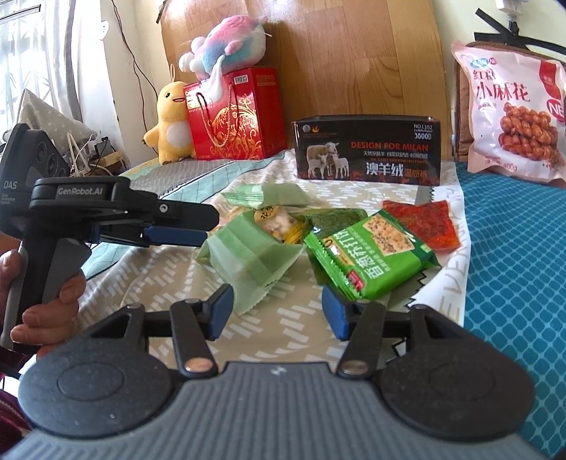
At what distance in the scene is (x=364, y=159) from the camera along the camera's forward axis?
32.4 cm

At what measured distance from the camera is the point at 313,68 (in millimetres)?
479

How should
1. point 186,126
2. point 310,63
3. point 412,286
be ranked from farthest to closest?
point 186,126 > point 310,63 > point 412,286

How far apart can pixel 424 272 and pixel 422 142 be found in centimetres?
19.7

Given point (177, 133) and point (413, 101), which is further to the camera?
point (177, 133)

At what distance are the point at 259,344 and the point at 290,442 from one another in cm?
11.5

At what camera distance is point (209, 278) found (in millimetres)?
203

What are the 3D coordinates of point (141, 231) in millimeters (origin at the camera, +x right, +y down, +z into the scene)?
(-124, 4, 223)

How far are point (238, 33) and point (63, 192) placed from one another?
1.520 feet

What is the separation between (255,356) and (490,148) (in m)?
0.409

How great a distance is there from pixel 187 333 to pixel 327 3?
0.586m

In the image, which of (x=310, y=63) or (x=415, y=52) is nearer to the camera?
(x=415, y=52)

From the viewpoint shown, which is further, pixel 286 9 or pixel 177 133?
pixel 177 133

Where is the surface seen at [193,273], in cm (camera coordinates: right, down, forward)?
(-6.8, 3.9, 21.1)

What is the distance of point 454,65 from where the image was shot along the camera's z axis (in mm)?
328

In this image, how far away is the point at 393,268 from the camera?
15.3 centimetres

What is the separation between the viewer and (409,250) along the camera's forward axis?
16.1 cm

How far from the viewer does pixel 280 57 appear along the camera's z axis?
19.77 inches

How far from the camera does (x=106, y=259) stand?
26.1 cm

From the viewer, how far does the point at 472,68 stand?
0.278 meters

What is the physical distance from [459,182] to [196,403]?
0.380 meters

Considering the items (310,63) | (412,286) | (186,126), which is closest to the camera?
(412,286)

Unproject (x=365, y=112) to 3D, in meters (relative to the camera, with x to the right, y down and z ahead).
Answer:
(0.184, -0.233, 0.480)
